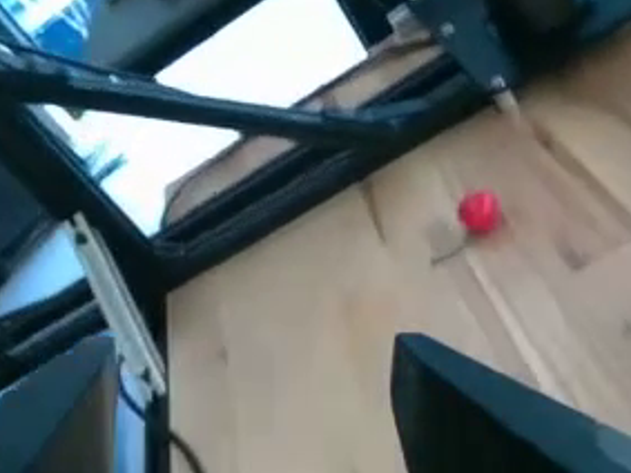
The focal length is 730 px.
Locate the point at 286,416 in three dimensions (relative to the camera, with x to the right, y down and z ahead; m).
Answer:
(-0.019, 0.111, 0.452)

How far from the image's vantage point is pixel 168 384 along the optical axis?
0.531m

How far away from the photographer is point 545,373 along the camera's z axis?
0.388m

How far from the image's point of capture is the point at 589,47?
0.544 m

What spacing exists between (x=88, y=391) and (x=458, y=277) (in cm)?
39.9

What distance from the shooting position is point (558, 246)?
17.44 inches

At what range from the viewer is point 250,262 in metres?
0.588

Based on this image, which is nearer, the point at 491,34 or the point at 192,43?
the point at 491,34

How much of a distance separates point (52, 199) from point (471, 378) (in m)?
0.502

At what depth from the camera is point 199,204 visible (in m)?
0.665

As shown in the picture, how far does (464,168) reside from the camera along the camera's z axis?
1.754ft

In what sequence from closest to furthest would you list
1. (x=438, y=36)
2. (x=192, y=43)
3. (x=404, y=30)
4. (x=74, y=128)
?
1. (x=74, y=128)
2. (x=438, y=36)
3. (x=404, y=30)
4. (x=192, y=43)

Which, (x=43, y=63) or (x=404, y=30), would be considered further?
(x=404, y=30)

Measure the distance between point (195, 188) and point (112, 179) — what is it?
0.393ft

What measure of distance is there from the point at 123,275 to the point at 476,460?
0.537 meters

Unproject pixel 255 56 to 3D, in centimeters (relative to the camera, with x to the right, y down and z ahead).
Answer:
(-8.4, -24.2, 98.1)

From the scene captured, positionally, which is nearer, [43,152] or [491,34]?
[43,152]

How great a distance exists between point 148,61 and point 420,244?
0.582 m

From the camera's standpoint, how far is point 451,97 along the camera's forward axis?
1.857 ft

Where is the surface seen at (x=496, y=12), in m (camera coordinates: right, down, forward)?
(0.125, -0.160, 0.547)

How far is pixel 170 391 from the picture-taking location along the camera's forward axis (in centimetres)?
52.5

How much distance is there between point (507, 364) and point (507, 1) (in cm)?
26.5

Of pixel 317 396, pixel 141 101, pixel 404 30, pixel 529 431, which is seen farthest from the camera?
pixel 404 30
